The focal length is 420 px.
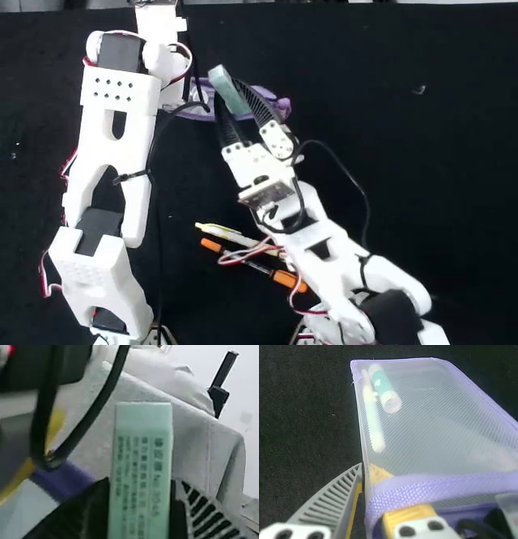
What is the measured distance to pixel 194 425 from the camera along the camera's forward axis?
0.572 m

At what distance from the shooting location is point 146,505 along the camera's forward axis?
0.406ft

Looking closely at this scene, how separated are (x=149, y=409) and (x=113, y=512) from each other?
31mm

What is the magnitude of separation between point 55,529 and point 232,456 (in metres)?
0.504

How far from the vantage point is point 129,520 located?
12.4cm

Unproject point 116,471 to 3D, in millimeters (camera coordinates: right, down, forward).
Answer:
(-4, 9, 123)

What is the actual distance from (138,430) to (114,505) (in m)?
0.022

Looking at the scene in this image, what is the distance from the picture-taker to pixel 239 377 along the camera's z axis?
2.081m

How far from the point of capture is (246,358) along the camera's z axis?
207.6cm

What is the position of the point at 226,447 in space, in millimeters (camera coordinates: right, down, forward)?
(136, 8, 581)

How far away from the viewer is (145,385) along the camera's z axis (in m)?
0.590

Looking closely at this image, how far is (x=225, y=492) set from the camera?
59.0cm

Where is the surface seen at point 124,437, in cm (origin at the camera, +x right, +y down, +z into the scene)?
(-0.1, -0.1, 12.4)

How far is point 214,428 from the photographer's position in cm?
57.6

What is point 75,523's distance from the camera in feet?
0.364
